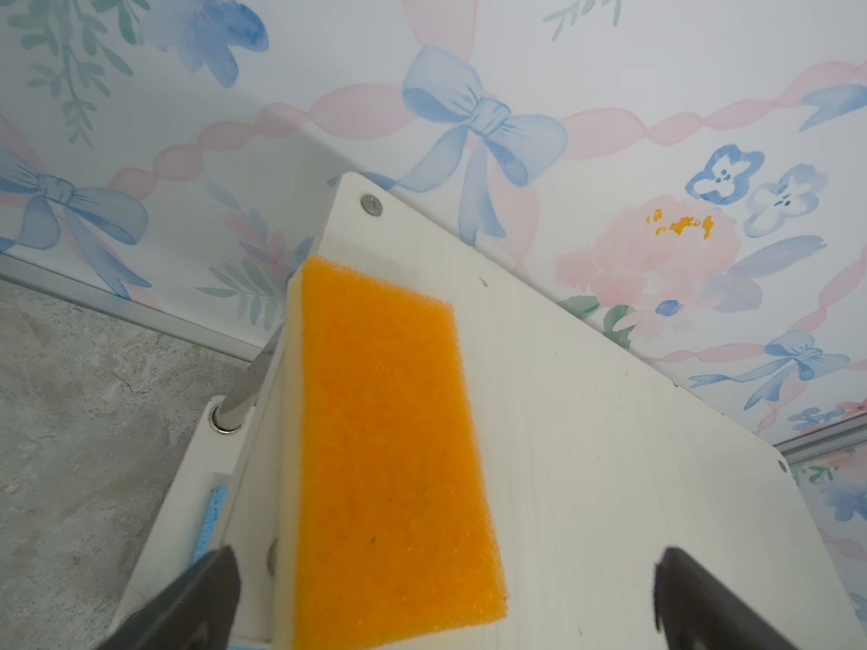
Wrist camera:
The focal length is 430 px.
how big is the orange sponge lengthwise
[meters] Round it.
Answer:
~0.11 metres
